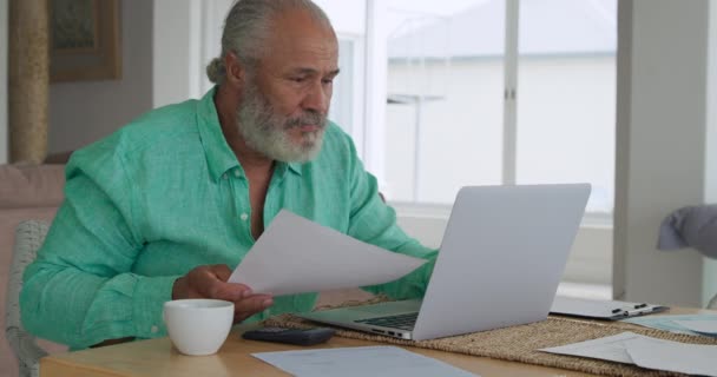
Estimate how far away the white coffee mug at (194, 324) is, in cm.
181.9
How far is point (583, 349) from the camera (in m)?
1.89
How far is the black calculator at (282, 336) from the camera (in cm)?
192.6
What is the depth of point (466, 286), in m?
2.01
